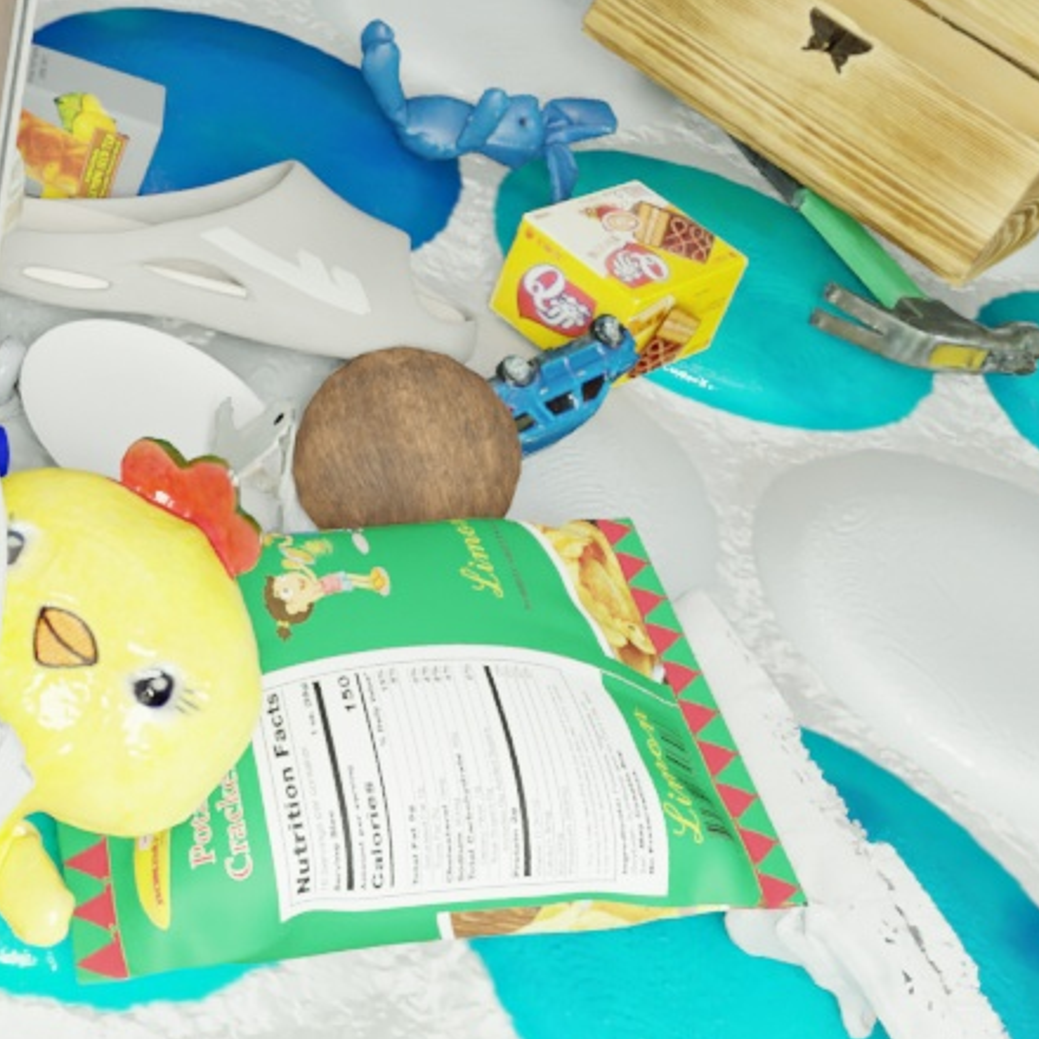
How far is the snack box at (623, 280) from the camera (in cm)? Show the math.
Edge pixels: (517, 229), (721, 321)
Real size: about 11.9 cm
Size in pixels = sqrt((721 - 517)^2 + (321 - 229)^2) = 224 px
Focal length: about 2170 px
Depth = focal length * real size / size in pixels = 2170 * 11.9 / 224 = 115.3 cm
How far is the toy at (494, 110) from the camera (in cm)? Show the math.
Edge pixels: (360, 38), (615, 130)
Real size: about 15.8 cm
Size in pixels = sqrt((615 - 360)^2 + (130 - 38)^2) = 271 px
Depth = focal length * real size / size in pixels = 2170 * 15.8 / 271 = 126.5 cm
